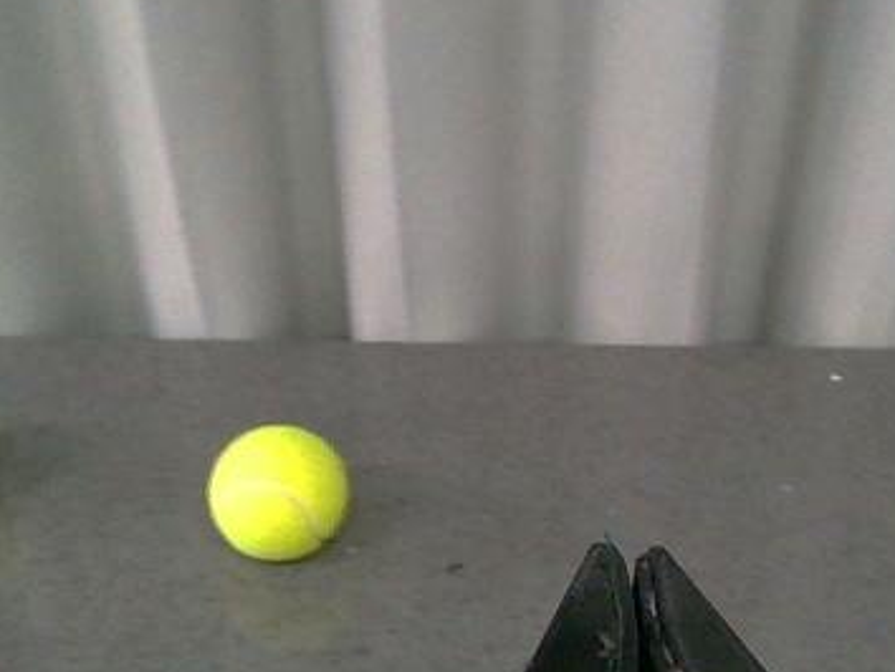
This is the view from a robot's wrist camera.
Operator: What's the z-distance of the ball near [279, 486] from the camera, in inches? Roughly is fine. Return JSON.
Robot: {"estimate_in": 19}
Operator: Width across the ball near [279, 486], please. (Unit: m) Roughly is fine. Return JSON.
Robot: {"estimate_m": 0.07}
